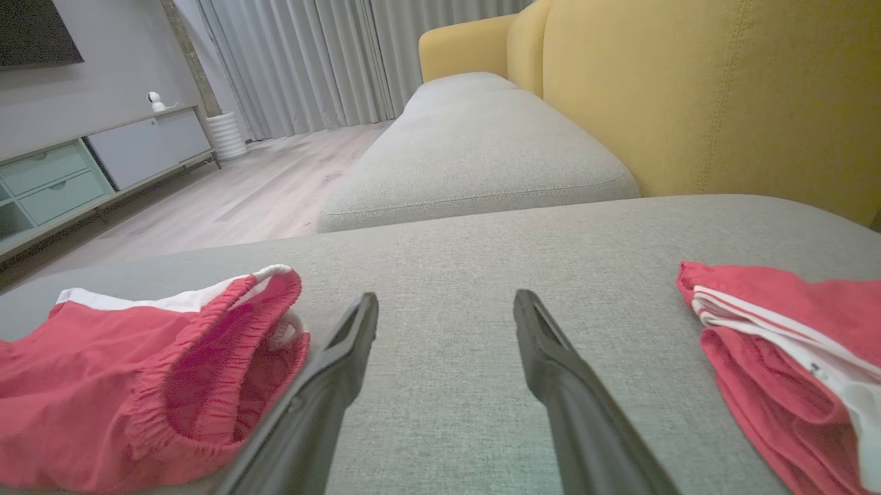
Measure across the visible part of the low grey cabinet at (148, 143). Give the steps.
Actual span ~ 32.0 cm
Edge pixels: (139, 121), (160, 171)
Span in pixels = sqrt((160 - 139)**2 + (171 - 121)**2) = 54 px
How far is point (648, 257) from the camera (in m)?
0.259
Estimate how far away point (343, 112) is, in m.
3.452
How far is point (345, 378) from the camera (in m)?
0.081
